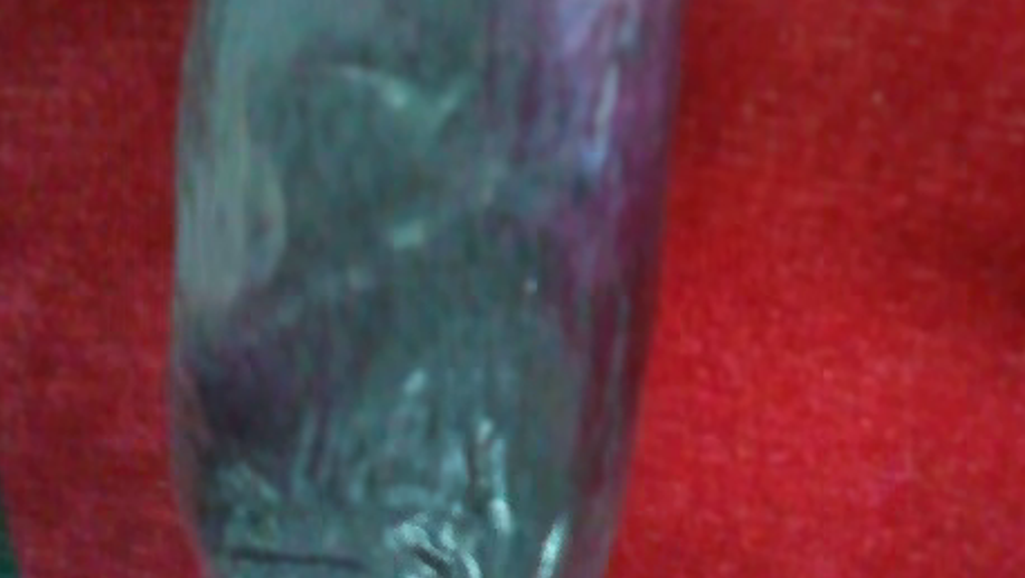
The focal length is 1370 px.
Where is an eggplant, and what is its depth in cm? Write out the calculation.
Location: (437, 119)
Edges: (182, 90), (666, 131)
Size in the image = √((666 − 182)² + (131 − 90)²) = 486 px
Real size ≈ 4.0 cm
Depth = focal length × real size ÷ size in the image = 1370 × 4.0 ÷ 486 = 11.3 cm
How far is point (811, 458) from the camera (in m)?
0.158
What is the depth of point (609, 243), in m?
0.114
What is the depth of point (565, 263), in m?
0.111
